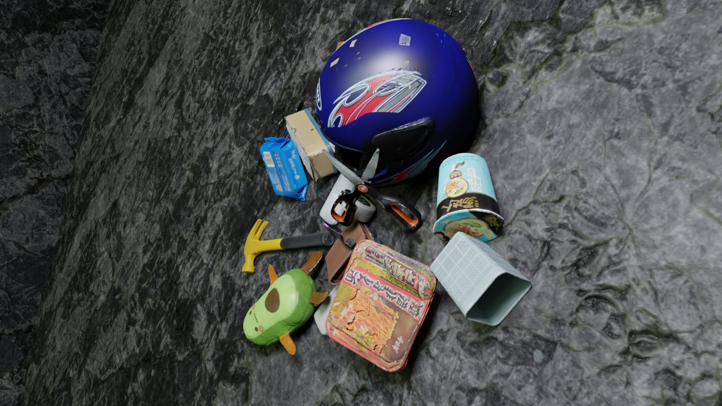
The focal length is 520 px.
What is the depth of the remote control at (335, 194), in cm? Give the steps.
Edges: (347, 179), (326, 222)
True size across the line of sight ≈ 10.2 cm
Size in the image = √((347 - 326)² + (222 - 179)²) = 48 px
Distance = focal length · true size / size in the image = 520 · 10.2 / 48 = 110.5 cm
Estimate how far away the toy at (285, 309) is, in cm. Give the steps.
Edges: (312, 253), (269, 344)
True size across the line of sight ≈ 21.1 cm
Size in the image = √((312 - 269)² + (344 - 253)²) = 101 px
Distance = focal length · true size / size in the image = 520 · 21.1 / 101 = 108.6 cm
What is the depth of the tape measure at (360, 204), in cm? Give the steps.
Edges: (336, 199), (375, 212)
True size across the line of sight ≈ 8.0 cm
Size in the image = √((375 - 336)² + (212 - 199)²) = 41 px
Distance = focal length · true size / size in the image = 520 · 8.0 / 41 = 101.5 cm
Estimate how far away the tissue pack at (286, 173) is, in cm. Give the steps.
Edges: (275, 137), (296, 199)
True size across the line of sight ≈ 15.3 cm
Size in the image = √((296 - 275)² + (199 - 137)²) = 65 px
Distance = focal length · true size / size in the image = 520 · 15.3 / 65 = 122.4 cm
